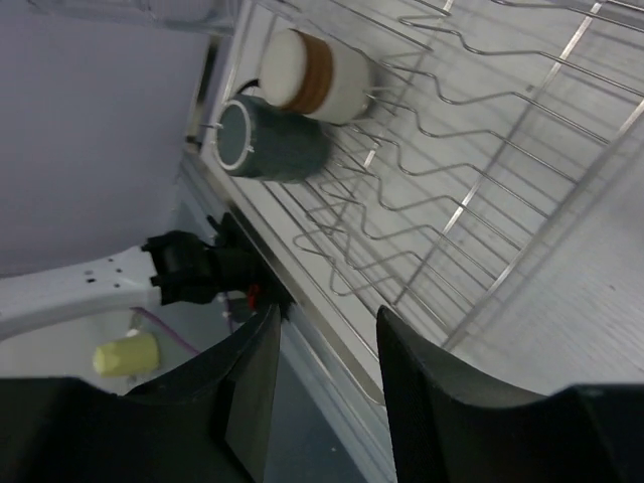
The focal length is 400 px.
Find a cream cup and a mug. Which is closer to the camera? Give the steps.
Cream cup: pixel (312, 70), depth ≈ 33.2 cm
Mug: pixel (268, 142), depth ≈ 39.1 cm
Depths: 33.2 < 39.1
Closer to the camera: cream cup
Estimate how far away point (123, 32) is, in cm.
55.9
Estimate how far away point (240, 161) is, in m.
0.394
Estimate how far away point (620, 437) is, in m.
0.031
